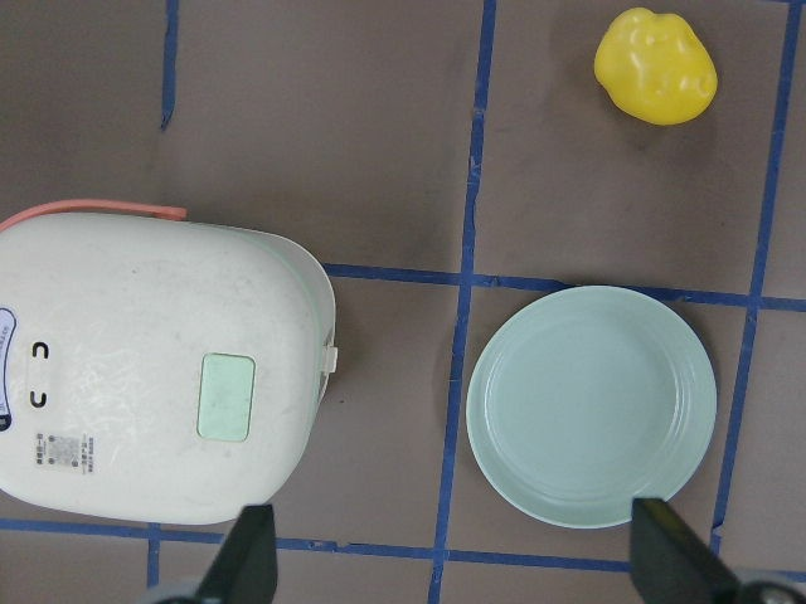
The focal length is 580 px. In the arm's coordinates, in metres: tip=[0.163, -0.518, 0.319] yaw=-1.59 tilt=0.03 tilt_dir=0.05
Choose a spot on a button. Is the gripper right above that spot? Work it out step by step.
Button: pixel (228, 374)
Spot straight below the gripper: (422, 345)
Gap right in the image ≈ -0.102 m
Gap up in the image ≈ 0.015 m, after correcting for the viewing angle (in raw pixels, the point is below the landing spot)
Image right, in the arm's axes = (cos(yaw), sin(yaw)) = (cos(-1.59), sin(-1.59)) = (-0.019, -1.000)
Image up, in the arm's axes = (-sin(yaw), cos(yaw)) = (1.000, -0.019)
Move = gap right × image right + gap up × image up = -0.102 × (-0.019, -1.000) + 0.015 × (1.000, -0.019) = (0.017, 0.102) m
Goal = tip + move = (0.163, -0.518) + (0.017, 0.102) = (0.180, -0.416) m
Distance to move = √(0.017² + 0.102²) = 0.103 m
Lined up (within 0.02 m)? 0.103 ≥ 0.02, so no
